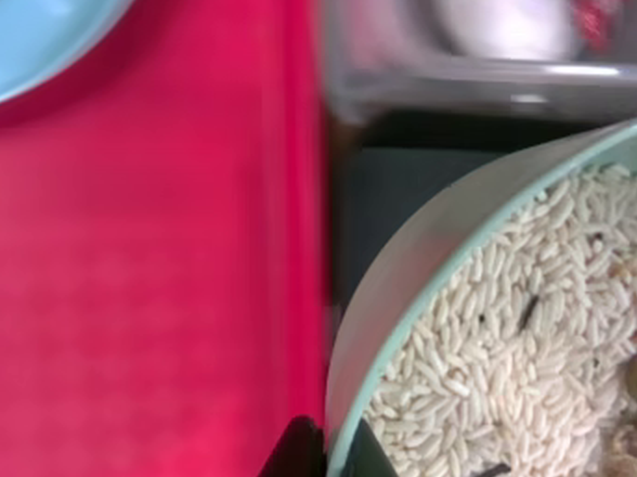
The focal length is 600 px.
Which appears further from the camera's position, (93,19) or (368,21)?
(368,21)

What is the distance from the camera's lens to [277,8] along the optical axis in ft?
0.801

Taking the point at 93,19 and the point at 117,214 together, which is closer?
the point at 93,19

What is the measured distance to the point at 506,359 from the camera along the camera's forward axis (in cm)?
12.2

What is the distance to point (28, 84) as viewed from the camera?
0.211m

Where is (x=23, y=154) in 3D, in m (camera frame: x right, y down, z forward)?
(-0.111, -0.032, 0.226)

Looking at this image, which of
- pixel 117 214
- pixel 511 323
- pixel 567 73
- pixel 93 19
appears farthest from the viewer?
pixel 117 214

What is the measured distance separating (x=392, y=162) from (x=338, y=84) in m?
0.040

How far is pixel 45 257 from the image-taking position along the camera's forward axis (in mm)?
230

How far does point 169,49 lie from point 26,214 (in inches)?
3.29

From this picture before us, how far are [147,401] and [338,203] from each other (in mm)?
110

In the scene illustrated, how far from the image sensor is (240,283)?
24.6 centimetres

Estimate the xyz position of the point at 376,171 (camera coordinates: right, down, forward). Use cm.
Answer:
(2.4, -2.8, 25.5)

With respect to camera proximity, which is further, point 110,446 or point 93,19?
point 110,446

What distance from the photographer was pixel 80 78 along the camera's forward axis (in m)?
0.230

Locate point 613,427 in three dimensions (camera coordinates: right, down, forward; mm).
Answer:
(64, 41, 130)

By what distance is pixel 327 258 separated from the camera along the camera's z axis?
244 mm

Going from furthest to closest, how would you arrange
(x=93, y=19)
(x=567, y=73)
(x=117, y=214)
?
(x=117, y=214) > (x=93, y=19) > (x=567, y=73)

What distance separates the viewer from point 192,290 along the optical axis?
24.2 cm

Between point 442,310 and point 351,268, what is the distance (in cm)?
13.7

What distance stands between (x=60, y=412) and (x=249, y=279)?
0.289ft

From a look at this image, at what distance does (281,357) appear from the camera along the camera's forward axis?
0.823ft
